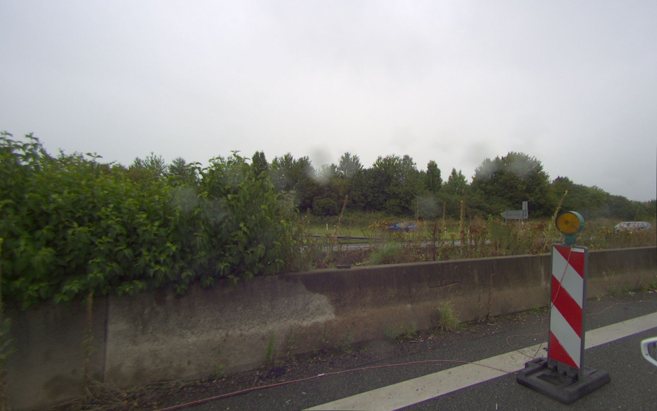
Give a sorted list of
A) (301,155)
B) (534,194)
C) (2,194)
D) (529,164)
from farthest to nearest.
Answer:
(301,155) > (529,164) > (534,194) > (2,194)

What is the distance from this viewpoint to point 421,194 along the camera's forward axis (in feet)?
183

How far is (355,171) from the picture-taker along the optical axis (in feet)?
190

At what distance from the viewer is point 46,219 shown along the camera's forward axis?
2.58 metres

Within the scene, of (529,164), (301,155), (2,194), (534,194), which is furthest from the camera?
(301,155)

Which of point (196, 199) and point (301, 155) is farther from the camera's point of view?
point (301, 155)

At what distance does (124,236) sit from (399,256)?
130 inches

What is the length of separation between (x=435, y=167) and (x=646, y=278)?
5429 centimetres

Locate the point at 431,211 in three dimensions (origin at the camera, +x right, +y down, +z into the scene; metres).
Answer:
(16.36, 0.54, 54.77)

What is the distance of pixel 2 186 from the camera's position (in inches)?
99.4

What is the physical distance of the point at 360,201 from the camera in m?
56.8

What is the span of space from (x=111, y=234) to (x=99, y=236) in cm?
15

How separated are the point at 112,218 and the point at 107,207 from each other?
0.23 metres

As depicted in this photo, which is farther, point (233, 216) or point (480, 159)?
point (480, 159)

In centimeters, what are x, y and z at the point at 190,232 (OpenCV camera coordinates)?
(-131, 22, 314)

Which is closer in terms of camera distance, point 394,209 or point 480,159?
point 394,209

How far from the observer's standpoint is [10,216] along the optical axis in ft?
7.93

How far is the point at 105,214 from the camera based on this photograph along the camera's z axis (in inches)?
111

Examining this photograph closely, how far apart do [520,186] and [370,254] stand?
58.7 m

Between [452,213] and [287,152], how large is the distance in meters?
30.7

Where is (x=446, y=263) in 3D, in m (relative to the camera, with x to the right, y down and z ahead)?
(1.57, 0.72, 4.59)

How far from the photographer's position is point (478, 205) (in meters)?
55.6

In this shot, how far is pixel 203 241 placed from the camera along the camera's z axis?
299cm
